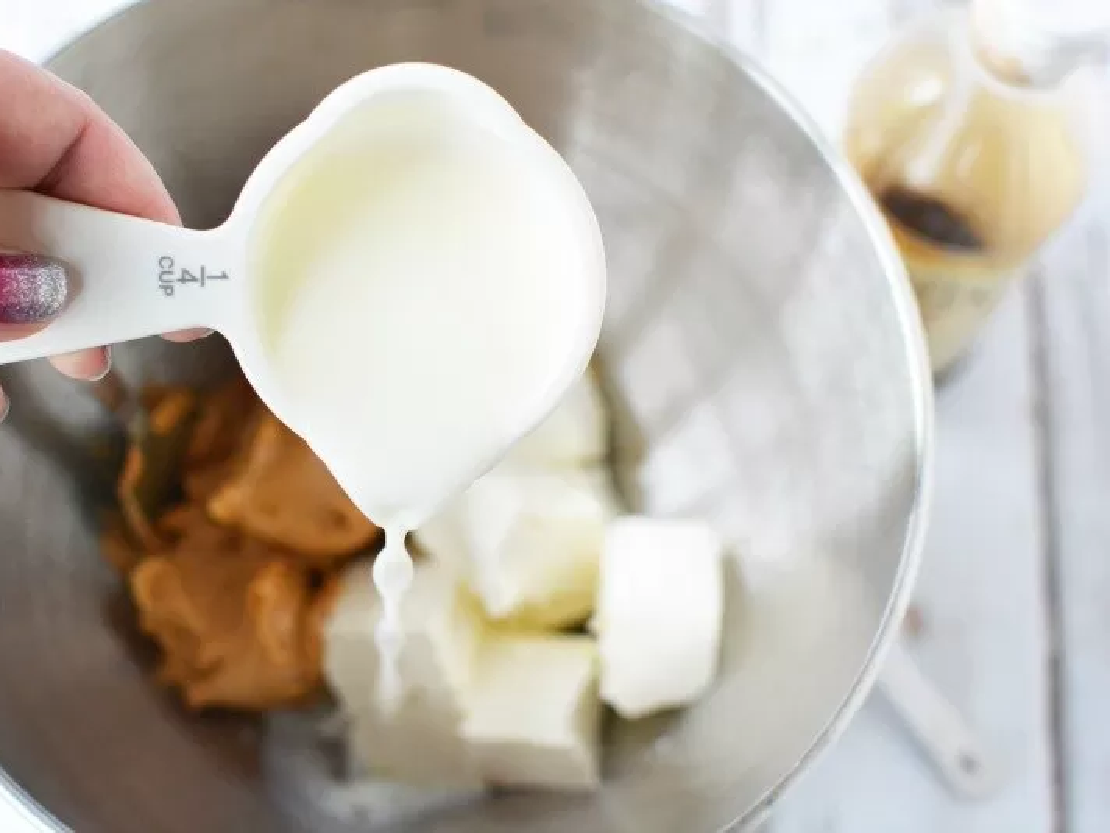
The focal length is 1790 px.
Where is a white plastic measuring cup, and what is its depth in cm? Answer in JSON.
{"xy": [229, 289], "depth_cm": 30.1}
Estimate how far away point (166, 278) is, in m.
0.300
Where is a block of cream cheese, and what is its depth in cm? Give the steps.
Location: (658, 613)
Opposite edges: (649, 713), (668, 520)
Apparent size = sqrt((668 - 649)**2 + (713 - 520)**2) = 194 px
Real size ~ 4.3 cm
Depth = focal length * real size / apparent size = 1790 * 4.3 / 194 = 39.7 cm
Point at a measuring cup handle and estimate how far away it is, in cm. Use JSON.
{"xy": [97, 267], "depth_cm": 29.9}
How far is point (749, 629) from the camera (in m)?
0.391
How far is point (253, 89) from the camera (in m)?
0.400
